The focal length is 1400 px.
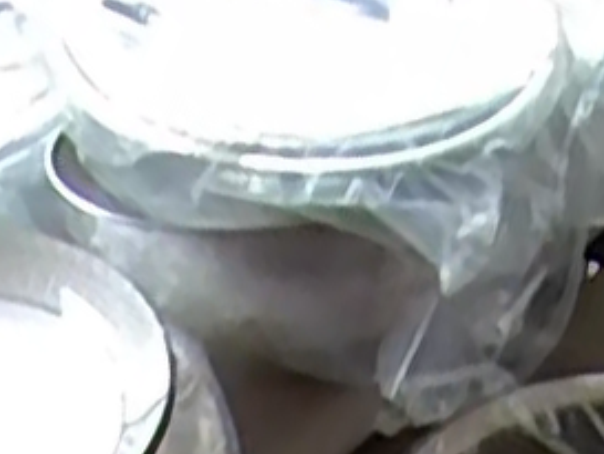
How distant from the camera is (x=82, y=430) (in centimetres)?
58.5

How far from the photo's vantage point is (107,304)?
2.055 feet

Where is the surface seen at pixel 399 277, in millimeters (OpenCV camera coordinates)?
(44, 23, 638)

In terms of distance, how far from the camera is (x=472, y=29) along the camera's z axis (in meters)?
0.716

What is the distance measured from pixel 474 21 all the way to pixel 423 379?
192 millimetres

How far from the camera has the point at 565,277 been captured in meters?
0.804

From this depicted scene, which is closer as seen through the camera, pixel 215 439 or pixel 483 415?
pixel 215 439

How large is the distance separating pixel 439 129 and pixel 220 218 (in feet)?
0.337

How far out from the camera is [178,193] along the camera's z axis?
60.4 cm

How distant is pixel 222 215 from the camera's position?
61.1 centimetres

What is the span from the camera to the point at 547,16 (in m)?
0.720

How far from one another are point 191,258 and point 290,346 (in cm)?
6.6

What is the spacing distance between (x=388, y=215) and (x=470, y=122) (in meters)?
0.057

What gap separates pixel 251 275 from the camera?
26.25 inches

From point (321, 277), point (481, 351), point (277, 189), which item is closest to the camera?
point (277, 189)

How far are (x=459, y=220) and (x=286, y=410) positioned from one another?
0.224 m

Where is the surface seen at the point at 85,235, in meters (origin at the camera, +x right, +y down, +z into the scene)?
(-0.111, 0.005, 0.713)

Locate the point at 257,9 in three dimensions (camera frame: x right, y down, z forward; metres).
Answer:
(-0.023, -0.111, 0.715)

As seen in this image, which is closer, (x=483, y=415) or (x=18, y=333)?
(x=18, y=333)

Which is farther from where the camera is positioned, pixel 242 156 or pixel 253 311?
pixel 253 311

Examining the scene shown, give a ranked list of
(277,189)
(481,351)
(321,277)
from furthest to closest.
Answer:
(481,351) > (321,277) > (277,189)

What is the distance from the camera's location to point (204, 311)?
0.687m

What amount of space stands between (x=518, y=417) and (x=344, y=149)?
0.202 meters
